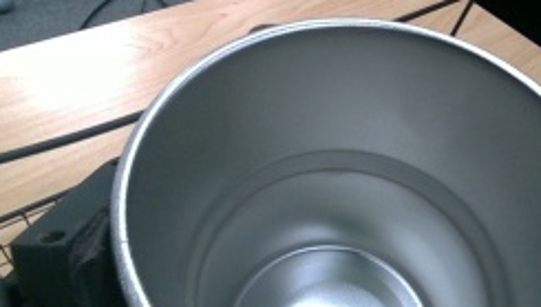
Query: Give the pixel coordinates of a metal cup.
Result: (367,248)
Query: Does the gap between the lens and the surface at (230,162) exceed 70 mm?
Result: Yes
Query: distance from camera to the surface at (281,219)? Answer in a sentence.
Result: The depth of the surface at (281,219) is 120 mm.
